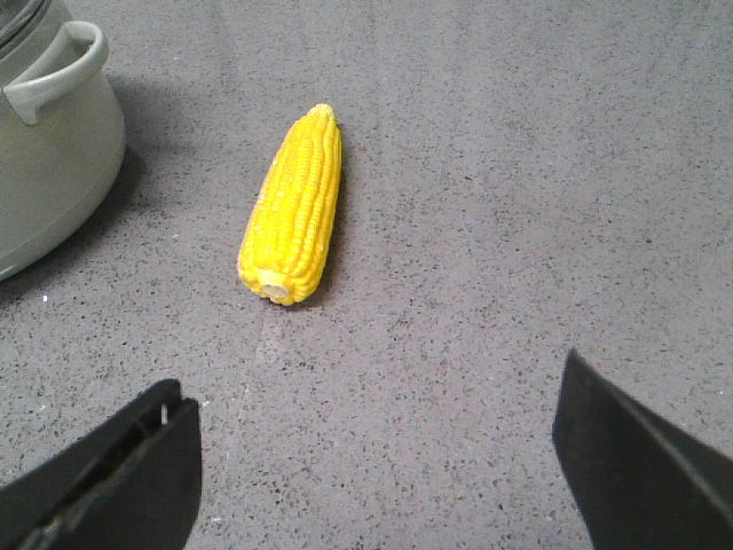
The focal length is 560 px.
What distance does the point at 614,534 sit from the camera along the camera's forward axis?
0.093 metres

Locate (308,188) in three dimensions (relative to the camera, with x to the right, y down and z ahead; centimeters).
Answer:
(-3.4, -4.6, 35.5)

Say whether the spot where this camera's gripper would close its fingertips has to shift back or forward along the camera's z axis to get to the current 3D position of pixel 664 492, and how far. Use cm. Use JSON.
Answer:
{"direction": "back", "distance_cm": 3.9}

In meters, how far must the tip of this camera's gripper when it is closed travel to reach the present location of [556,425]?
0.037

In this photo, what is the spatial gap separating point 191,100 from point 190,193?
12.2 cm

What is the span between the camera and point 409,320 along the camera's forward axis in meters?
0.339

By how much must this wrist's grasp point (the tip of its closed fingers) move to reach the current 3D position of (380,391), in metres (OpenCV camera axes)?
(0.007, 0.039, 0.193)

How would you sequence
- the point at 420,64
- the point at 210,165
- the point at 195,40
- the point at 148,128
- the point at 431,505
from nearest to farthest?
1. the point at 431,505
2. the point at 210,165
3. the point at 148,128
4. the point at 420,64
5. the point at 195,40

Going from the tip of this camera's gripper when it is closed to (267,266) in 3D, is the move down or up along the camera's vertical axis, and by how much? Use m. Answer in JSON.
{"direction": "up", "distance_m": 0.029}

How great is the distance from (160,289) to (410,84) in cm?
27.9

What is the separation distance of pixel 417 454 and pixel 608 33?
1.451 feet

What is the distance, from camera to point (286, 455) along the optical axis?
290 mm

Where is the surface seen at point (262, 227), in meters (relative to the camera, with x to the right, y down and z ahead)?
(-0.059, -0.020, 0.332)

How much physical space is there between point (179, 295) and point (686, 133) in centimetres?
38.9

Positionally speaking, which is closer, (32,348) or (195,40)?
(32,348)

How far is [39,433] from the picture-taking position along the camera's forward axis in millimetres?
306

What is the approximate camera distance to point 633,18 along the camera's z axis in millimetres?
544

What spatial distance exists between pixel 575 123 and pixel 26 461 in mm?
432

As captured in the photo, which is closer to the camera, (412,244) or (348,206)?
(412,244)

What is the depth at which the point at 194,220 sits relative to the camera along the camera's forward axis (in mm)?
405

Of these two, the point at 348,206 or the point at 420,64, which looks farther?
the point at 420,64

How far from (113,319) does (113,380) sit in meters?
0.045

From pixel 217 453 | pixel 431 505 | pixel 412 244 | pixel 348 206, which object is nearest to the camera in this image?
pixel 431 505

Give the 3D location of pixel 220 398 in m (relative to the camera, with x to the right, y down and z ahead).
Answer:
(-0.079, 0.076, 0.313)

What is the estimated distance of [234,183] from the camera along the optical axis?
42.8 centimetres

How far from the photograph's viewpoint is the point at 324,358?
32.5cm

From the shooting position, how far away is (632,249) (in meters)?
0.363
